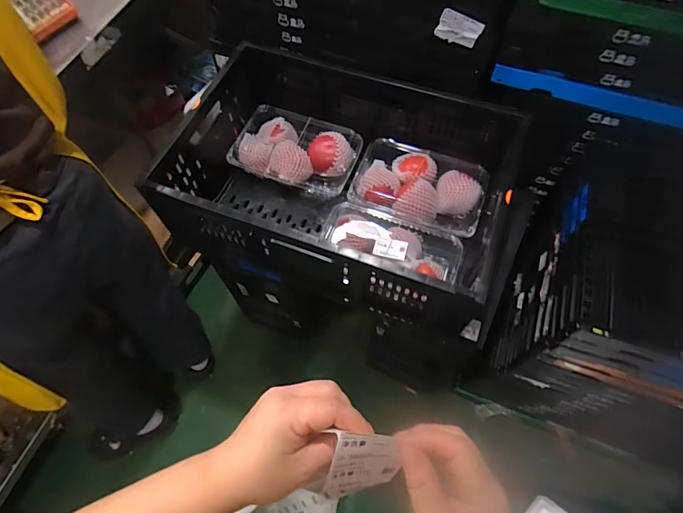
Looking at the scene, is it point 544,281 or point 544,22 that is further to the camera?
point 544,281

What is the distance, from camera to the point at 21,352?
0.70 m

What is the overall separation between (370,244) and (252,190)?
34.2 cm

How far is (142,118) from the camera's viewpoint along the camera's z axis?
1.20 metres

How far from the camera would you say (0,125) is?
0.54 metres

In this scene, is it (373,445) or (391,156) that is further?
(391,156)

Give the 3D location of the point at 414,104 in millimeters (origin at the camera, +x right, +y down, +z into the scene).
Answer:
(150, -310, 839)

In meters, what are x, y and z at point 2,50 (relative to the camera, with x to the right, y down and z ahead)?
(-0.430, -0.260, 0.519)

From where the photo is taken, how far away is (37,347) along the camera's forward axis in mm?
729

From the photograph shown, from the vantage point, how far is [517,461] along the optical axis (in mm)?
1222

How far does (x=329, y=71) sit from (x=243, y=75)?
0.18 metres

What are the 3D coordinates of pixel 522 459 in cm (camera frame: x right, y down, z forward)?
(53.9, 60.6, 122.4)

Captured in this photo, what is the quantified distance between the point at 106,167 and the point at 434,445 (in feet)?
3.89

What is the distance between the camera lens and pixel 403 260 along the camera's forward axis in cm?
75.8

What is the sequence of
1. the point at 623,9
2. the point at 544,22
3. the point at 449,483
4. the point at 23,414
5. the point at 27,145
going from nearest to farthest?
the point at 449,483 → the point at 27,145 → the point at 623,9 → the point at 544,22 → the point at 23,414

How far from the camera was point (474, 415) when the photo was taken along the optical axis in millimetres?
1248

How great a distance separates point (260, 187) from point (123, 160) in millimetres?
527

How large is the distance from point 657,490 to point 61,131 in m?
1.61

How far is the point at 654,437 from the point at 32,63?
1.59 meters

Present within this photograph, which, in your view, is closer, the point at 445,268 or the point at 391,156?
the point at 445,268

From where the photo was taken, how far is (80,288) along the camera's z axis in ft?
2.38

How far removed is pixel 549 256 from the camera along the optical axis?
33.19 inches

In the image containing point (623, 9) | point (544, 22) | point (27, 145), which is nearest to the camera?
point (27, 145)
